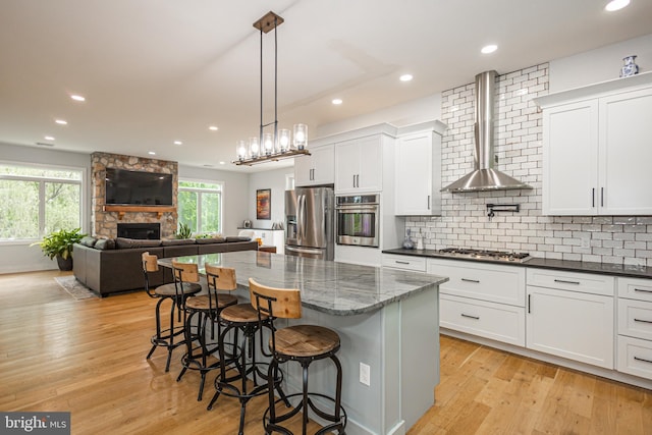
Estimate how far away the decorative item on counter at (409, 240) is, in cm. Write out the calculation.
Edges: (408, 227), (408, 249)
Actual span ≈ 28.2 cm
Span in pixels = 249 - 227 = 22 px
Focal length ≈ 320 px
Depth = focal length × actual span / span in pixels = 320 × 28.2 / 22 = 410.2 cm
